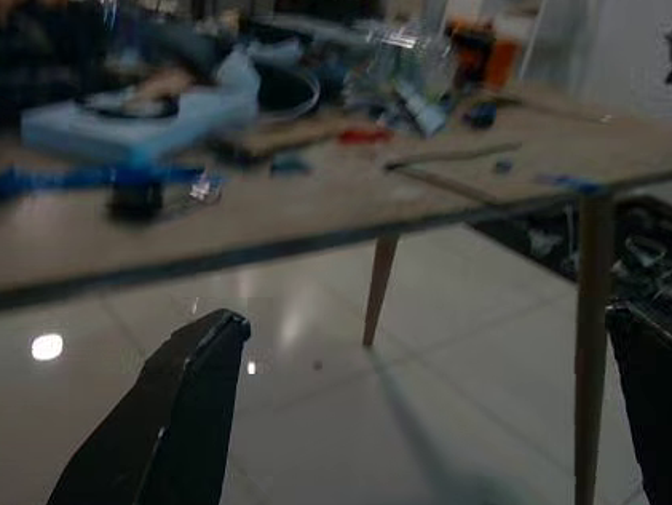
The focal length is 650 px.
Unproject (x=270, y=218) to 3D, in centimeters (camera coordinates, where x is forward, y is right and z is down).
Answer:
(44.4, -4.3, -2.4)

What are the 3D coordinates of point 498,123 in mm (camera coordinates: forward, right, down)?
(802, 205, -162)

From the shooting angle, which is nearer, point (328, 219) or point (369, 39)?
point (328, 219)

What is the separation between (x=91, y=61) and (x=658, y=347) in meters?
0.61

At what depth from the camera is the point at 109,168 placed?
1.507ft

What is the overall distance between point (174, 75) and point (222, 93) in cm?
5.1

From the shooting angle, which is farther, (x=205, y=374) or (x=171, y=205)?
(x=171, y=205)

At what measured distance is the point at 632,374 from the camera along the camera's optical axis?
0.318 ft

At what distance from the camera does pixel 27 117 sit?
49.4cm

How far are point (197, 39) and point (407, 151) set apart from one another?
26.4 cm

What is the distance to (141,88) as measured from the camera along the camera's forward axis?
60.9 centimetres

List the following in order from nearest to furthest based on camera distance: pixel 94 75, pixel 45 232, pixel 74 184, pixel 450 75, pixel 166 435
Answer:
1. pixel 166 435
2. pixel 45 232
3. pixel 74 184
4. pixel 94 75
5. pixel 450 75

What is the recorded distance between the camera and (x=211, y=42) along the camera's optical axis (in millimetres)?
712

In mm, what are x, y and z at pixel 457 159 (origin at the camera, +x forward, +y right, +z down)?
(644, 122, -94)

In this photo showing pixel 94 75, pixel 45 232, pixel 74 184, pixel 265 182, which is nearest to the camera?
pixel 45 232

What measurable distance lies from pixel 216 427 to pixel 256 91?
601mm

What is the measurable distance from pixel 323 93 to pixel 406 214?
323mm

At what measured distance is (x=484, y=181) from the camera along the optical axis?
587 millimetres

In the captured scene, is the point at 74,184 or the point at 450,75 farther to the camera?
the point at 450,75

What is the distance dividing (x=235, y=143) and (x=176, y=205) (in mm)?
132

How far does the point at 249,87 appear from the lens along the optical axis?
0.66 meters

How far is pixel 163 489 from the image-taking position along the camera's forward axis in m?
0.07

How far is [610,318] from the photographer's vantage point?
4.18 inches
